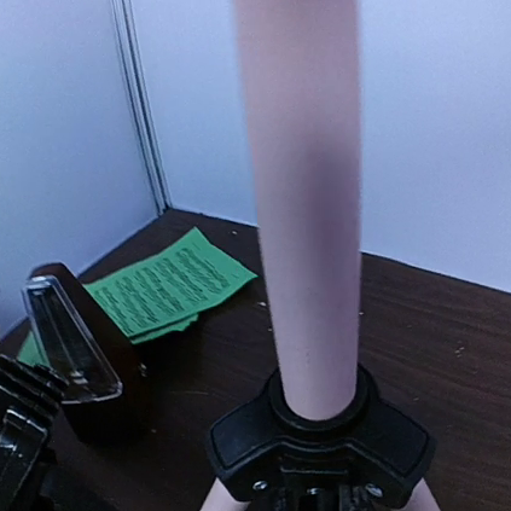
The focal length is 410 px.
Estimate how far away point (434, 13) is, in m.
0.408
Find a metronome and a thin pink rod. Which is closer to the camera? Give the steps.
Metronome: at (81, 342), depth ≈ 34.8 cm
Thin pink rod: at (298, 46), depth ≈ 5.1 cm
Compare the depths: 5.1 < 34.8
Answer: thin pink rod
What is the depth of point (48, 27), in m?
0.505
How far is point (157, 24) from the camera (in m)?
0.607
